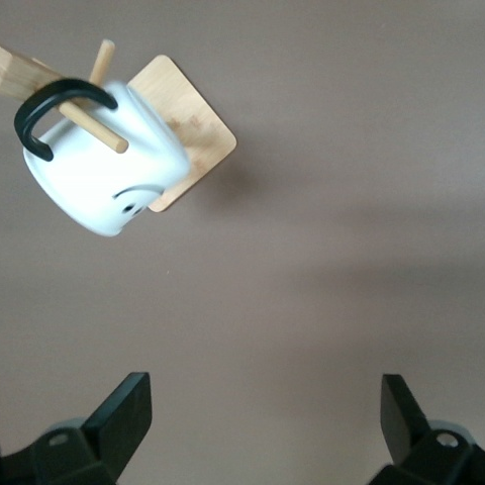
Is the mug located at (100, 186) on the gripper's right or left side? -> Left
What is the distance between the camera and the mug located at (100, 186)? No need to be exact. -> 28 centimeters
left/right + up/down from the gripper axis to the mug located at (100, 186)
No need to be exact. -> Left 13 centimeters and up 10 centimeters
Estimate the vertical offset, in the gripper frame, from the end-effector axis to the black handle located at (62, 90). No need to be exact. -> Up 15 centimeters
